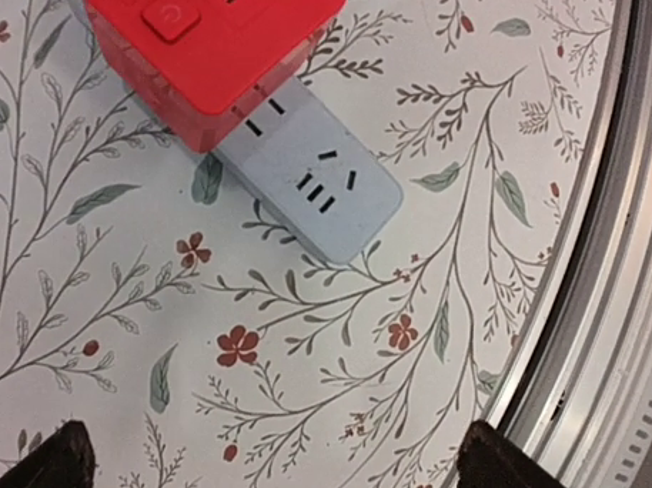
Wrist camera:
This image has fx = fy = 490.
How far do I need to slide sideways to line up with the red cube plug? 0.019 meters left
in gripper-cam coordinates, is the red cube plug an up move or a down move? up
